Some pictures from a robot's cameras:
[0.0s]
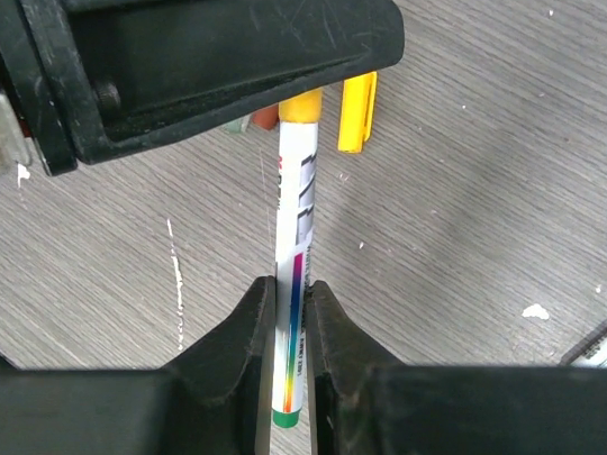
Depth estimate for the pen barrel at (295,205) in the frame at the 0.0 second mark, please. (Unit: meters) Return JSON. {"result_m": 0.133}
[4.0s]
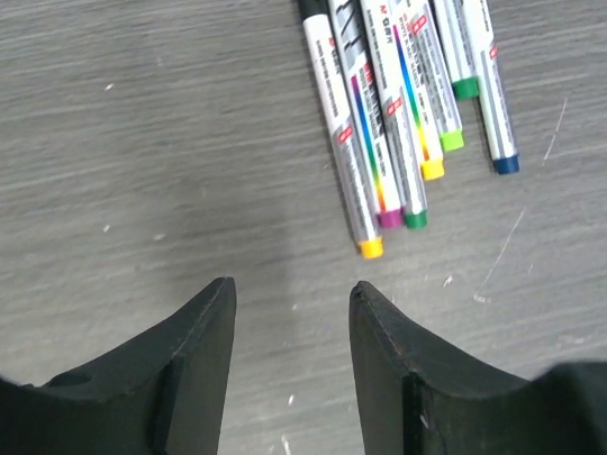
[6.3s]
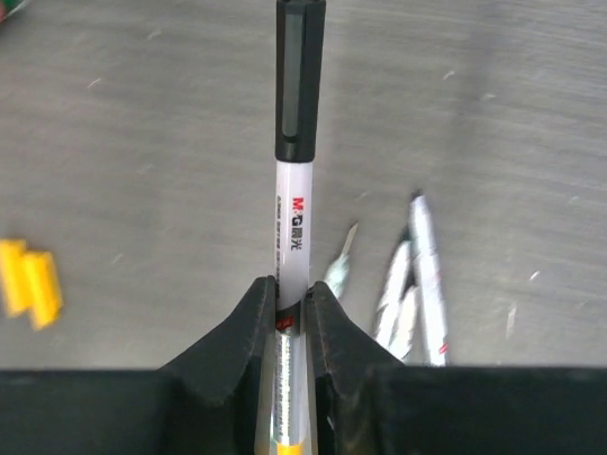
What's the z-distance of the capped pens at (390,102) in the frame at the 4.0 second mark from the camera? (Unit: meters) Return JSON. {"result_m": 0.192}
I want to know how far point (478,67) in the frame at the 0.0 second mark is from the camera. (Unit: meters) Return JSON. {"result_m": 0.218}
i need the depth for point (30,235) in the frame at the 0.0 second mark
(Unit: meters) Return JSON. {"result_m": 0.275}
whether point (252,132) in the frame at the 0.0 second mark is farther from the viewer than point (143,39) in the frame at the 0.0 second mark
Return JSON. {"result": true}
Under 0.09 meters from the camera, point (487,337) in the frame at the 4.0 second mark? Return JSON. {"result": false}
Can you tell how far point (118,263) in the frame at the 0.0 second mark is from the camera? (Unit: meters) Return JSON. {"result_m": 0.263}
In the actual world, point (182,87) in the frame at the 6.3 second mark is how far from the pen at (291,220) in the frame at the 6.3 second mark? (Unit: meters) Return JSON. {"result_m": 0.150}
